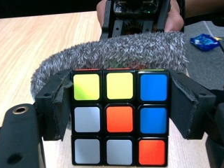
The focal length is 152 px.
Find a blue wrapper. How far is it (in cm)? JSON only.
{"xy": [204, 41], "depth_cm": 135.9}
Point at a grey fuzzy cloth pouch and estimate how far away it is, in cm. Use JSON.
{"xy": [117, 52], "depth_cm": 12.3}
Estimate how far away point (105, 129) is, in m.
0.092
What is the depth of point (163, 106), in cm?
9.1
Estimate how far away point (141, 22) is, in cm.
16.5
